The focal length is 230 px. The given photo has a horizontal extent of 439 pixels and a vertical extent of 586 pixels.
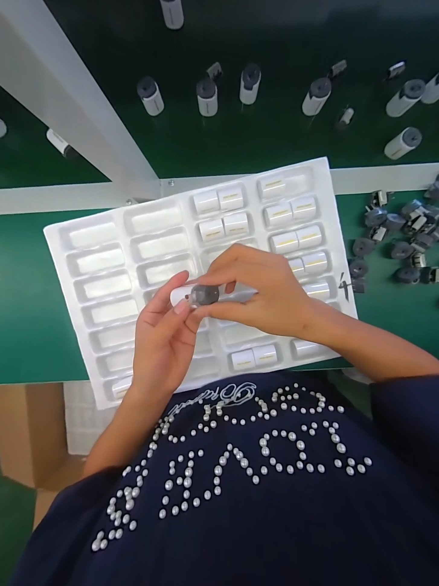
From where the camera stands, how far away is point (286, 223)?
1.181ft

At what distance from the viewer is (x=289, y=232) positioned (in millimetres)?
359

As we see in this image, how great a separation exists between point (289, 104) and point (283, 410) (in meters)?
0.53

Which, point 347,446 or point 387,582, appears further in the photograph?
point 347,446

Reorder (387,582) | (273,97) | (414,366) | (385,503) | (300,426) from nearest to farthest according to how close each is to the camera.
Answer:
(387,582) < (385,503) < (300,426) < (414,366) < (273,97)

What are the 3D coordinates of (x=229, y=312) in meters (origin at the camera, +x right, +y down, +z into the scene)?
(0.010, 0.021, 0.251)

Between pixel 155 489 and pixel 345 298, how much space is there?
35.7cm

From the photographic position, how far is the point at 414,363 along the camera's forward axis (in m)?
0.29

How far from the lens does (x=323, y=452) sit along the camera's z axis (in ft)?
0.71

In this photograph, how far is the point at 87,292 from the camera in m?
0.39

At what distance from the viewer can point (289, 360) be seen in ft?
1.25

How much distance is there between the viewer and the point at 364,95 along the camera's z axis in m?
0.38

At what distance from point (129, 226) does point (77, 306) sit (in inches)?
6.16

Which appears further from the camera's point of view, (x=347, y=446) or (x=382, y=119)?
(x=382, y=119)

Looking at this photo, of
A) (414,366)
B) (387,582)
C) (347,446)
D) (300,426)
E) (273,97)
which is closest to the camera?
(387,582)

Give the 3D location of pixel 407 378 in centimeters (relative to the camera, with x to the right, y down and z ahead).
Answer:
(23.8, 10.8, 28.9)

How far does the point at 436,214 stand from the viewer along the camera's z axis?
1.159 feet

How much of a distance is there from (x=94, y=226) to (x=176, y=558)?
0.41 metres

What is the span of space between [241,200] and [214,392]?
30.1cm

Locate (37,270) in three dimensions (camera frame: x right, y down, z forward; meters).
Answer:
(-0.363, -0.045, 0.455)

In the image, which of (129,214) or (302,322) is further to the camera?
(129,214)

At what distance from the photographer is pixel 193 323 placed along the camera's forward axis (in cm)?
30.7

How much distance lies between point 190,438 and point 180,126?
55.0cm
